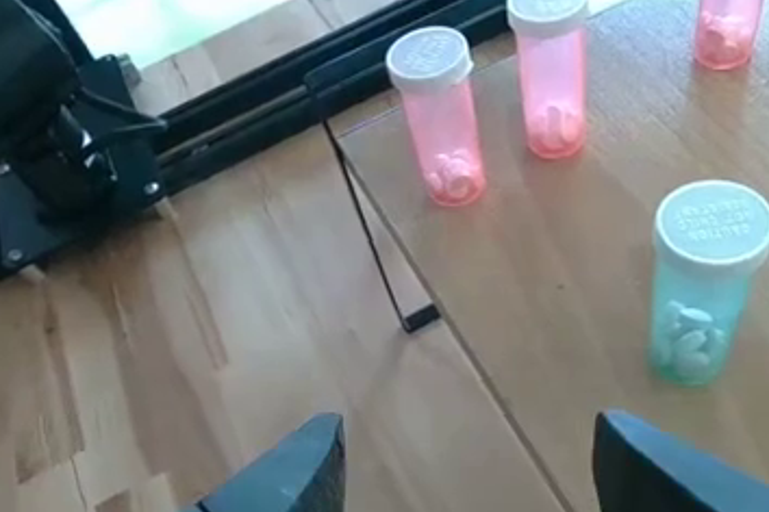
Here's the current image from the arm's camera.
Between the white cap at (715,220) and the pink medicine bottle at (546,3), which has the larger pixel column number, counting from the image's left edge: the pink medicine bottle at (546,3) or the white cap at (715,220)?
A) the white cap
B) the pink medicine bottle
A)
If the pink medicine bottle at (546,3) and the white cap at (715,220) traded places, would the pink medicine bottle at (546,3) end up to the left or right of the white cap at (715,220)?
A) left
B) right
B)
